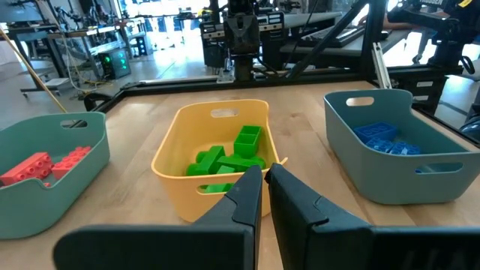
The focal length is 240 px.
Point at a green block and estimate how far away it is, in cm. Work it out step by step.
Position in the image: (245, 143)
Edge pixels: (235, 139), (258, 143)
Span in the image = sqrt((258 - 235)^2 + (143 - 139)^2) = 23 px
Real span: about 3.7 cm
Distance from the camera = focal length * real span / span in the image = 240 * 3.7 / 23 = 38.6 cm
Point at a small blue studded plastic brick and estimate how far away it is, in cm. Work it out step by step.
Position in the image: (402, 148)
Edge pixels: (391, 148), (419, 148)
Span in the image = 419 - 391 = 28 px
Real span: about 3.9 cm
Distance from the camera = focal length * real span / span in the image = 240 * 3.9 / 28 = 33.4 cm
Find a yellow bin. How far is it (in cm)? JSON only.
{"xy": [208, 122], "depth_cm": 41.5}
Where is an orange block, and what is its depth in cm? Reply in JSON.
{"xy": [34, 168], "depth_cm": 34.9}
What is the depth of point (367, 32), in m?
0.670
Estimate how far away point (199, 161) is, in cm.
36.1
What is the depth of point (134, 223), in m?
0.290
